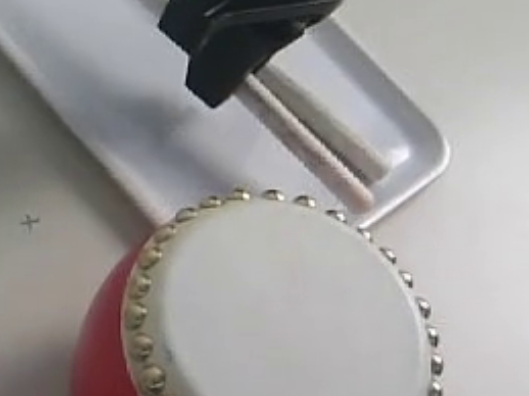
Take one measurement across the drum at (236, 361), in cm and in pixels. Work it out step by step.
True span ≈ 13.9 cm
Endpoints: (71, 377), (437, 342)
Apparent span = √((437 - 71)² + (377 - 342)²) = 368 px
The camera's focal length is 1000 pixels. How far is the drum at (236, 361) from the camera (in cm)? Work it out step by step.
Distance from the camera = focal length × true span / apparent span = 1000 × 13.9 / 368 = 37.8 cm
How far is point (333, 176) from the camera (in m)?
0.541
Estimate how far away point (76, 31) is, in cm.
53.0
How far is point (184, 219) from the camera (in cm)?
36.7
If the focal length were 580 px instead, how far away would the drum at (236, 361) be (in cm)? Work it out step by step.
Distance from the camera = focal length × true span / apparent span = 580 × 13.9 / 368 = 21.9 cm
